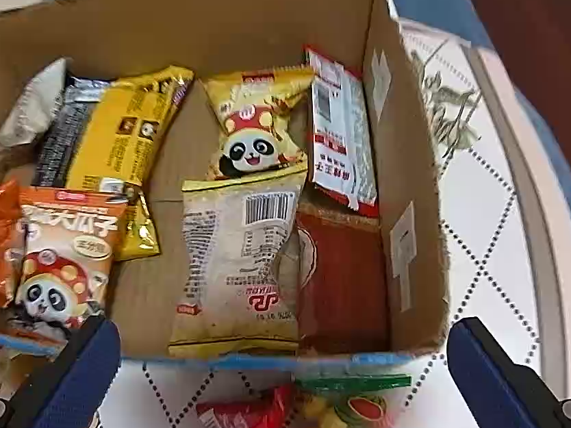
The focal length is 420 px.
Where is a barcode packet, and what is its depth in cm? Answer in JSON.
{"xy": [240, 263], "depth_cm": 23.7}
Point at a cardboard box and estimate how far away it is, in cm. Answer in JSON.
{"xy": [412, 175], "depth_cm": 21.5}
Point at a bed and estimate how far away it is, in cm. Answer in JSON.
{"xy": [483, 284], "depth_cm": 25.4}
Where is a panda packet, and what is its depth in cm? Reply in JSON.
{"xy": [61, 263], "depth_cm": 24.7}
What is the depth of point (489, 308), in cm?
24.6
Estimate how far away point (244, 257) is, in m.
0.240
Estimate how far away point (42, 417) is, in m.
0.064
